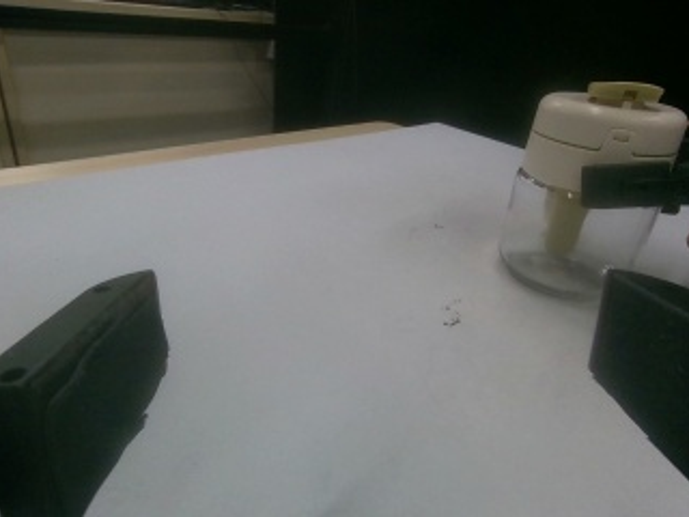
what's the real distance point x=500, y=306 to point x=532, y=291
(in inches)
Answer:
Just about 1.4 inches.
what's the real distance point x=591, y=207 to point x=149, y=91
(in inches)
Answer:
Just about 62.9 inches.
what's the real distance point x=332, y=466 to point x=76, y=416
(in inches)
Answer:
Just about 5.2 inches.
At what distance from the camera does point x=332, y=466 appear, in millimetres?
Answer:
That's 175 millimetres.
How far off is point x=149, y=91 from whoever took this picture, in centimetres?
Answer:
Maybe 154.1 centimetres.
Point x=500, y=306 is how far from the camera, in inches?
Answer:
Depth: 11.3 inches.
